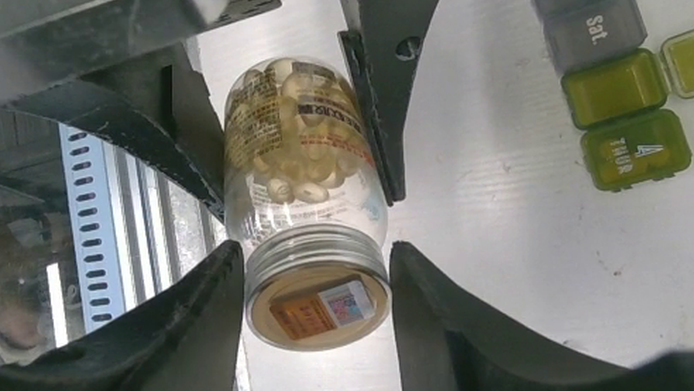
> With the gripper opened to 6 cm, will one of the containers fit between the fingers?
Yes
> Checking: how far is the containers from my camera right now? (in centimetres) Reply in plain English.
Looks like 25.0 cm.
